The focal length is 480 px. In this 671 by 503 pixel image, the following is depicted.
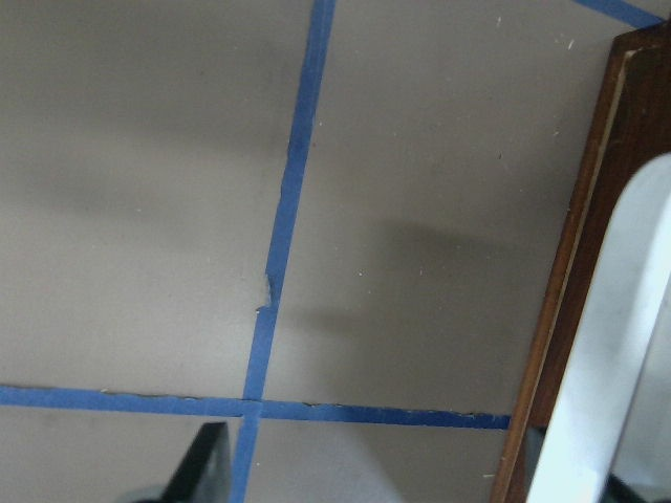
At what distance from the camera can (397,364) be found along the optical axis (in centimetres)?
26.6

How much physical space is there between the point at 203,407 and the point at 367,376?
0.086m

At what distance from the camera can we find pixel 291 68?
0.219 meters

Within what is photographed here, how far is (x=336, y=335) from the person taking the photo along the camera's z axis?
0.827 ft

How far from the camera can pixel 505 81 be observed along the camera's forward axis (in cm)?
25.1

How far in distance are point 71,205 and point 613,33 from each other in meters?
0.287

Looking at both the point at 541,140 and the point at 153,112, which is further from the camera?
the point at 541,140

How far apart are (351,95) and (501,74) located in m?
0.082

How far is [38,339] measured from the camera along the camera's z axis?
0.693ft

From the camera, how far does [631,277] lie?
0.136m

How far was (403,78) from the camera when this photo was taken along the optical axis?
0.235m

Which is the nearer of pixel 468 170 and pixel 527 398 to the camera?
pixel 468 170

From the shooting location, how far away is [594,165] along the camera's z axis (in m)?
0.264

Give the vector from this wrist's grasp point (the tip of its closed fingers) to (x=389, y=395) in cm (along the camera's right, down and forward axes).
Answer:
(1.6, 2.2, 10.9)

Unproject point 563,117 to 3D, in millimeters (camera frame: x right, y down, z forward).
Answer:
(122, -72, 265)

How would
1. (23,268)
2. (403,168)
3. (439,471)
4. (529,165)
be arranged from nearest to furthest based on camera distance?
(23,268) → (403,168) → (529,165) → (439,471)

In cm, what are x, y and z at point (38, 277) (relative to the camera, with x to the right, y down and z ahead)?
(-12.9, 1.2, 20.6)

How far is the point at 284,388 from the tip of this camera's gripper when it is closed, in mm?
99

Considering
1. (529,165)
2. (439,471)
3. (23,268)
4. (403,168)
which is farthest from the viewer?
(439,471)

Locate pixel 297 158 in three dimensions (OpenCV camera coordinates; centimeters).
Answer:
(-2.1, -4.2, 22.8)

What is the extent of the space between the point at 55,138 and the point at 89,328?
0.273ft

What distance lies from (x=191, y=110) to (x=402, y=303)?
0.141 metres

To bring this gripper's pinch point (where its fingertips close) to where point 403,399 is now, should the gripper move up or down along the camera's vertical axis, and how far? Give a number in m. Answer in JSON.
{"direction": "down", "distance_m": 0.025}

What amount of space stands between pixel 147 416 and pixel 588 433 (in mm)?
192

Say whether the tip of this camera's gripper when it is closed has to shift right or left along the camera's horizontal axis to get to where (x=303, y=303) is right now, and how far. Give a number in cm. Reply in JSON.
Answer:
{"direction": "left", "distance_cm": 3.0}

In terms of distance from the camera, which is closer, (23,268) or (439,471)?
(23,268)

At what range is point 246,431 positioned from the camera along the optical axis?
248 millimetres
